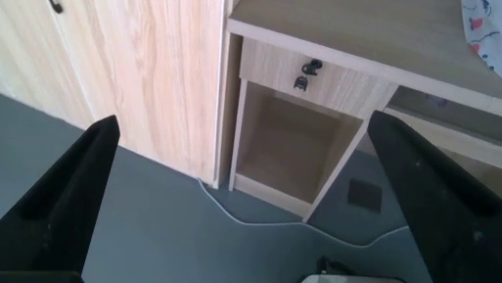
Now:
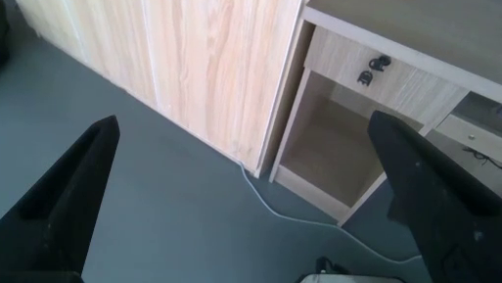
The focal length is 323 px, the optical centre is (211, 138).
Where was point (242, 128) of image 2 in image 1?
[191, 145]
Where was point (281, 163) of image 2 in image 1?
[237, 171]
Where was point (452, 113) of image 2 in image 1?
[388, 106]
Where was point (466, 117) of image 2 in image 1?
[402, 109]
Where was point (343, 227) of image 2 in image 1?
[309, 223]
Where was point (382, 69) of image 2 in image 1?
[315, 72]
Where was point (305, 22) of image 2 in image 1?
[232, 34]
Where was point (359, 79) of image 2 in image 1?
[295, 85]
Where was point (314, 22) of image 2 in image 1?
[241, 33]
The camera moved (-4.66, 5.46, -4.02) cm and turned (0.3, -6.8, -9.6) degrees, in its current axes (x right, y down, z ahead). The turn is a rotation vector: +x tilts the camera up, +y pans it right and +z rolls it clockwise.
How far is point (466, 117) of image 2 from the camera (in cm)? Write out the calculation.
In image 1: (402, 109)
Lens distortion: small
Without the rotation = (402, 109) rotated by (-0.3, 6.8, 9.6) degrees = (460, 147)
Parallax in y = 147 - 117 = 30 px
Pixels from centre = 147 - 138 = 9 px
Depth = (focal length * move down - pixels from centre * move ahead) / parallax = (323 * 5.46 - 9 * (-4.02)) / 30 = (1763.58 - (-36.18)) / 30 = 1799.76 / 30 = 60.0 cm
